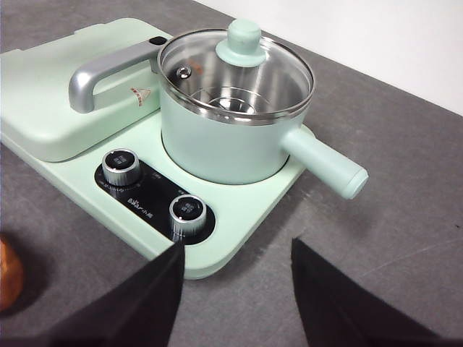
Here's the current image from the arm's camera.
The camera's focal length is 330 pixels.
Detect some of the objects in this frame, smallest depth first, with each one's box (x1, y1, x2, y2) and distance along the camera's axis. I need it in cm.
orange brown round object: [0, 236, 24, 312], 26.7 cm
mint green electric cooker: [1, 19, 368, 278], 30.5 cm
mint green pot: [158, 20, 368, 199], 34.8 cm

